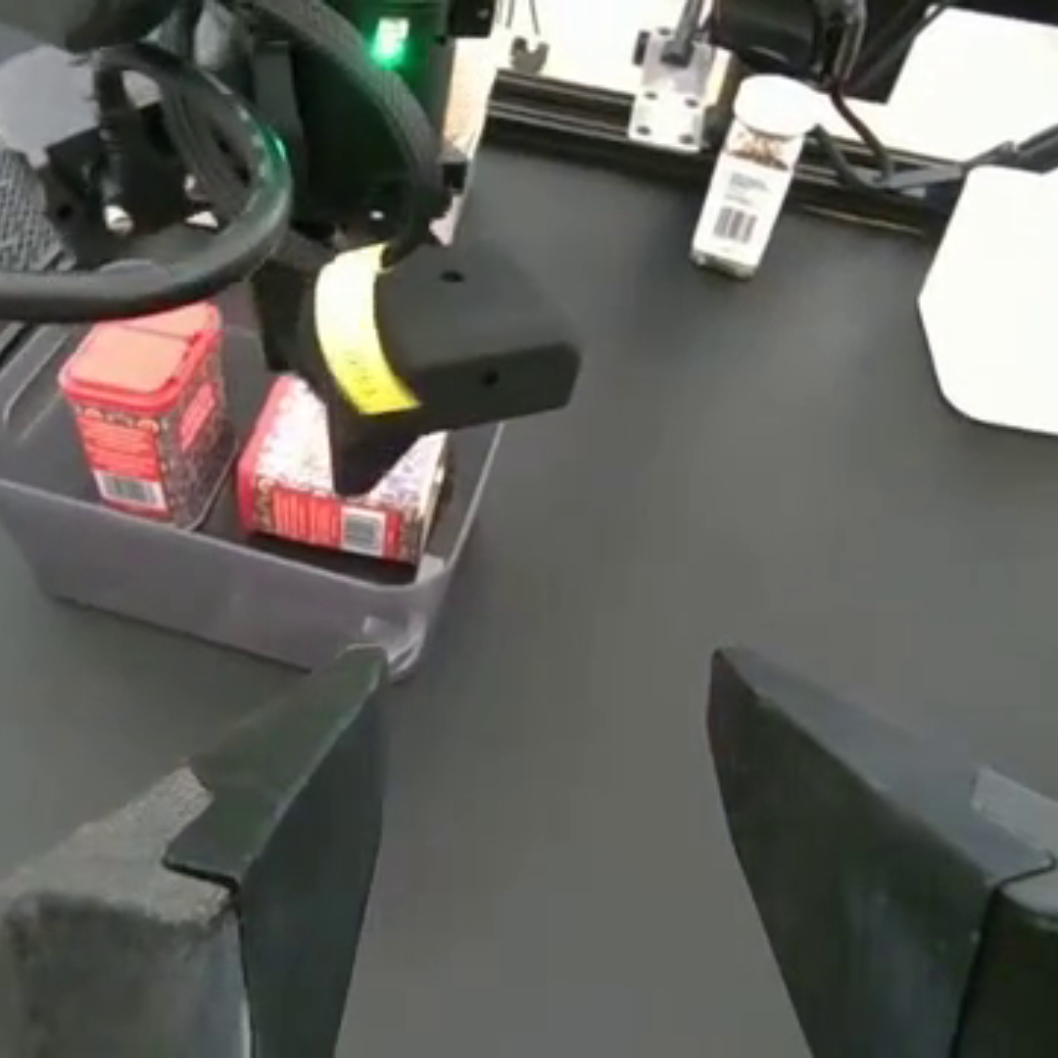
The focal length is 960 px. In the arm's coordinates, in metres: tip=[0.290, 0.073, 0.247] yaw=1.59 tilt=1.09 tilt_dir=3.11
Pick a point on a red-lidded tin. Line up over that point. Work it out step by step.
Red-lidded tin: pixel (142, 377)
Going straight down, the gripper lands: below the picture
Error right in the picture ≈ -0.123 m
Error up in the picture ≈ 0.238 m
Picture right, in the arm's axes = (cos(yaw), sin(yaw)) = (cos(1.59), sin(1.59)) = (-0.019, 1.000)
Picture up, in the arm's axes = (-sin(yaw), cos(yaw)) = (-1.000, -0.019)
Move = error right · picture right + error up · picture up = -0.123 · (-0.019, 1.000) + 0.238 · (-1.000, -0.019) = (-0.236, -0.128) m
Target = tip + move = (0.290, 0.073) + (-0.236, -0.128) = (0.054, -0.055) m
Distance to move = √((-0.236)² + (-0.128)²) = 0.268 m
Lined up to begin with (within 0.02 m)? 0.268 ≥ 0.02, so no
